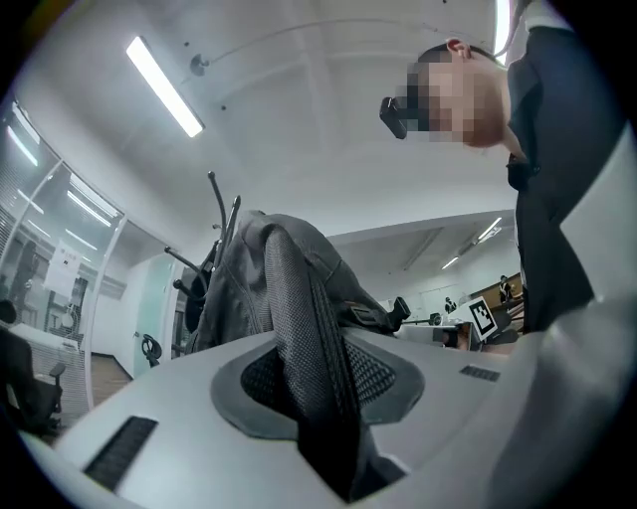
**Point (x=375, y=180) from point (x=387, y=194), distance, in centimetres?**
about 30.7 centimetres

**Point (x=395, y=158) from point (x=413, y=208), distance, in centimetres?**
about 108.7 centimetres

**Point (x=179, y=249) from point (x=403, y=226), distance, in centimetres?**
about 295.8 centimetres

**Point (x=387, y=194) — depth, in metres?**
about 1.598 metres

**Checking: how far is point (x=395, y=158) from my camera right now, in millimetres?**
about 1890 millimetres

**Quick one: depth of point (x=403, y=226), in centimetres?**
about 138.5 centimetres

